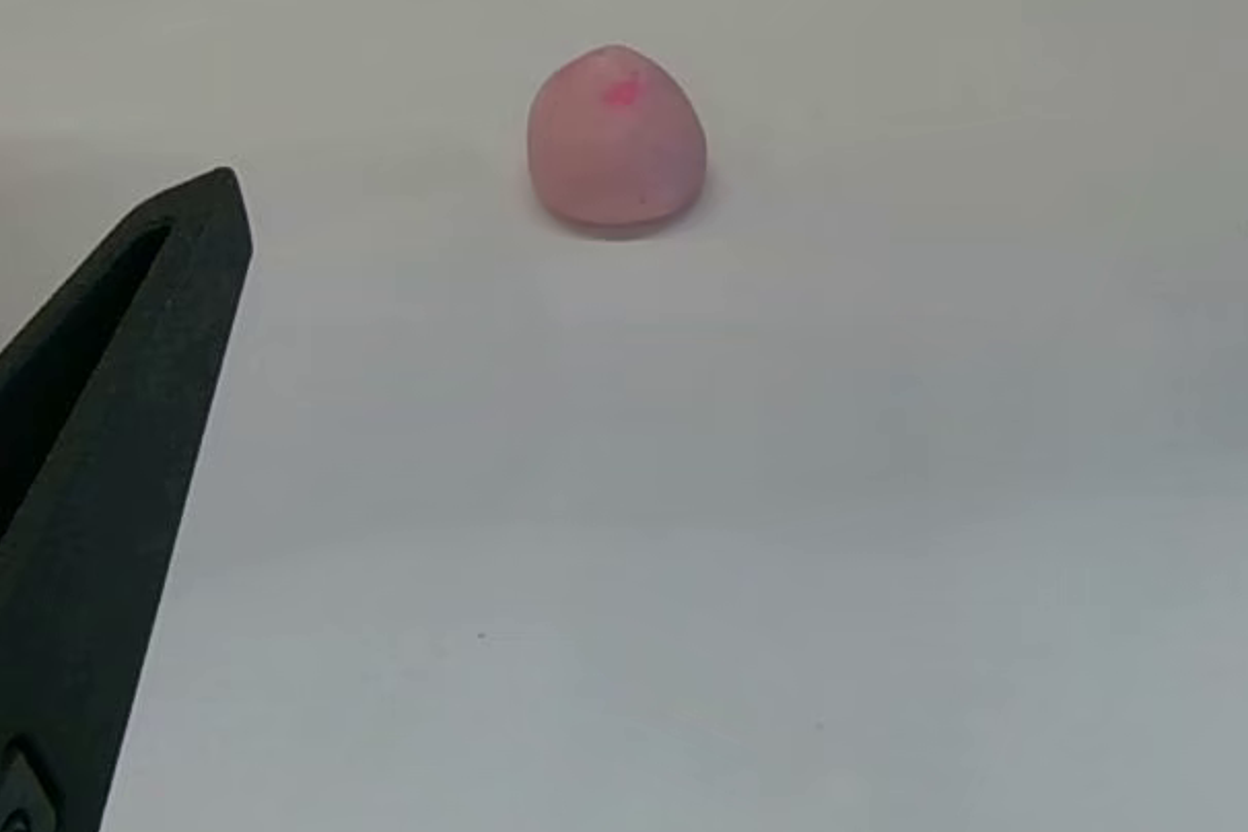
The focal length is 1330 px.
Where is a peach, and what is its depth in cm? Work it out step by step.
Position in the image: (618, 139)
Opposite edges: (616, 46), (616, 237)
Span in pixels = 237 - 46 = 191 px
True span ~ 6.0 cm
Distance = focal length * true span / span in pixels = 1330 * 6.0 / 191 = 41.8 cm
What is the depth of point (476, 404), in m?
0.37
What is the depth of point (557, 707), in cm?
29.8
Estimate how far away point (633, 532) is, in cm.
33.6
